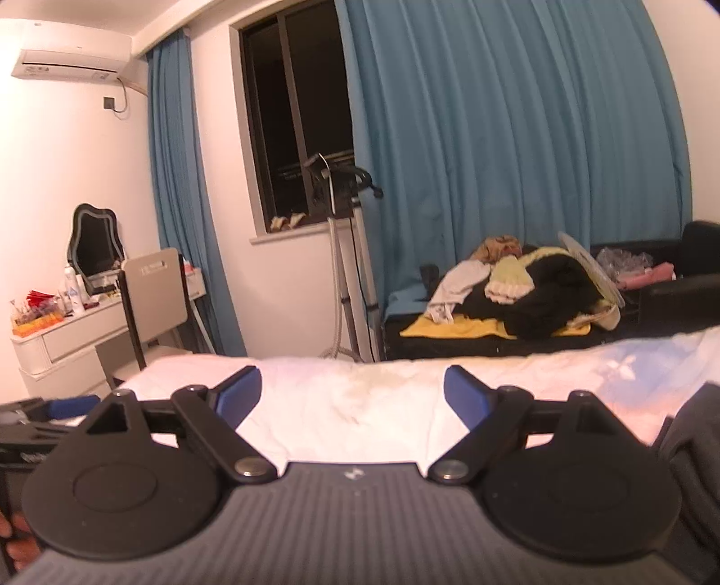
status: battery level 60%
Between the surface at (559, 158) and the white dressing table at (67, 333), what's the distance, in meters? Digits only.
2.22
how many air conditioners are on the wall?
there's one air conditioner.
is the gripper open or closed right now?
it's open
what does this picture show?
it's a bedroom seen over a gripper and a pale patterned bed, with a white dressing table, blue curtains, a garment steamer and a dark sofa piled with clothes.
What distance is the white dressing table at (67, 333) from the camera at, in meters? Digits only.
1.01
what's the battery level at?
the battery is at 60%.
